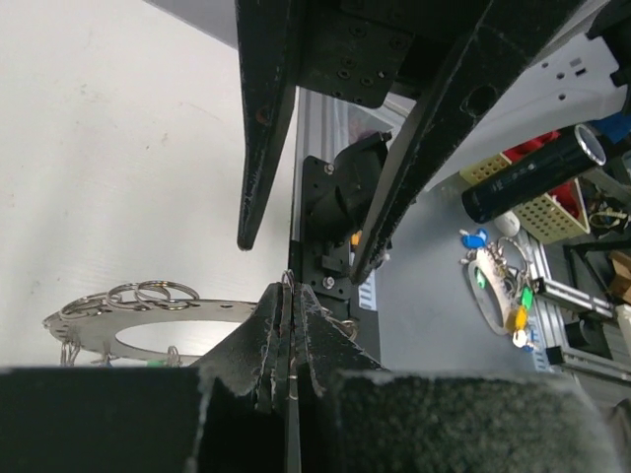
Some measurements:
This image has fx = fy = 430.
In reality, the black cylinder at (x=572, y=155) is 6.2 centimetres wide.
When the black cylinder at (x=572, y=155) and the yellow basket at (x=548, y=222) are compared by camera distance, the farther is the yellow basket.
